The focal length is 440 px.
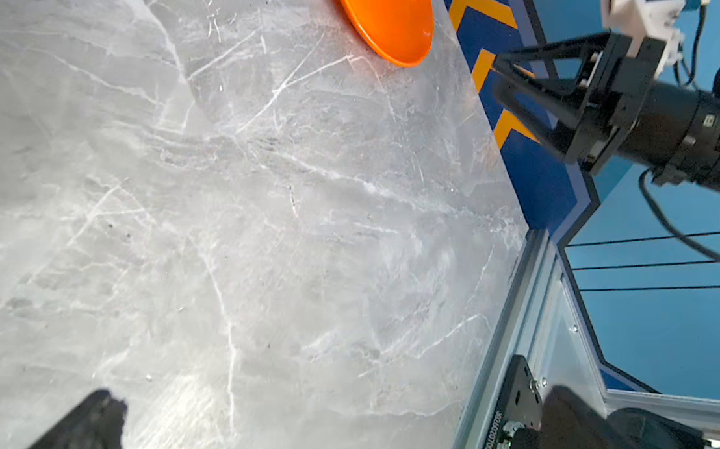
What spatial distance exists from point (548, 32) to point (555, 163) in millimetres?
163

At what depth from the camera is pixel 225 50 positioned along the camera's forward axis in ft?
0.805

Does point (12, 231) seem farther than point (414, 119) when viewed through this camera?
No

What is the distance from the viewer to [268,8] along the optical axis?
0.275 metres

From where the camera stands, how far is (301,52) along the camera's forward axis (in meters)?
0.296

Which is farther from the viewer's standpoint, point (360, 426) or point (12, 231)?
point (360, 426)

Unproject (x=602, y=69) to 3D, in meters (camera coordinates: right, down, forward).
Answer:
(0.166, -0.101, 0.300)

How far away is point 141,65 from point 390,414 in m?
0.268

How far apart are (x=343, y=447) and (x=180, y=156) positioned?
0.638 feet

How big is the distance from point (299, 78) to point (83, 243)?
0.555 ft

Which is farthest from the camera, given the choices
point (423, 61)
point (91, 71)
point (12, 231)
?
point (423, 61)

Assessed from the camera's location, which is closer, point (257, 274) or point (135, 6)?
point (135, 6)

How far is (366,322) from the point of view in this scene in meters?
0.320

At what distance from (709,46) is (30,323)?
0.611 meters

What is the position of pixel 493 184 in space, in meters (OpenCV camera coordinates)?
(0.157, -0.047, 0.528)

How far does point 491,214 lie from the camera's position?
0.511 metres

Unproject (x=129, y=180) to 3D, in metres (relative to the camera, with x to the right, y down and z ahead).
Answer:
(-0.109, -0.020, 0.198)

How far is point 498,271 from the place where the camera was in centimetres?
50.6

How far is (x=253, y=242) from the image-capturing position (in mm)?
250

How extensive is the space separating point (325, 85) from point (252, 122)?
79 mm

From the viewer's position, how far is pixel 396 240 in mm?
360

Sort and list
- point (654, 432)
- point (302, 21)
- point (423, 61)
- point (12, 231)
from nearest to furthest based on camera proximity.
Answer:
point (12, 231) < point (302, 21) < point (654, 432) < point (423, 61)

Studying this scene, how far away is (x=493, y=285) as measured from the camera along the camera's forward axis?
1.609 ft
